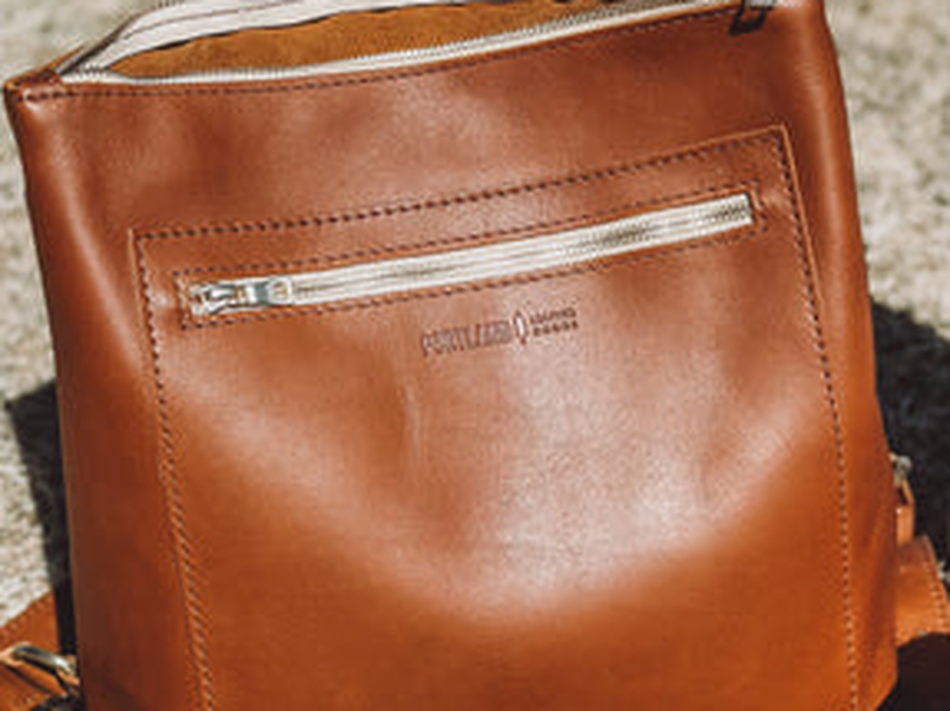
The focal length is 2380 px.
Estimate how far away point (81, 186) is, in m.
0.853
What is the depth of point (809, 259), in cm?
89.4
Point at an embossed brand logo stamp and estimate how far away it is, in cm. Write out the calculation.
Position in the image: (501, 332)
Opposite edges: (425, 345), (577, 319)
Apparent span = sqrt((577 - 425)^2 + (345 - 319)^2) = 154 px
Real span: about 5.7 cm
Distance = focal length * real span / apparent span = 2380 * 5.7 / 154 = 88.1 cm
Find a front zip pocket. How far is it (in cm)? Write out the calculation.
Position in the image: (504, 491)
Opposite edges: (193, 643), (822, 338)
Apparent span = sqrt((822 - 193)^2 + (643 - 338)^2) = 699 px
Real span: about 25.6 cm
Distance = focal length * real span / apparent span = 2380 * 25.6 / 699 = 87.2 cm
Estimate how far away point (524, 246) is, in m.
0.873
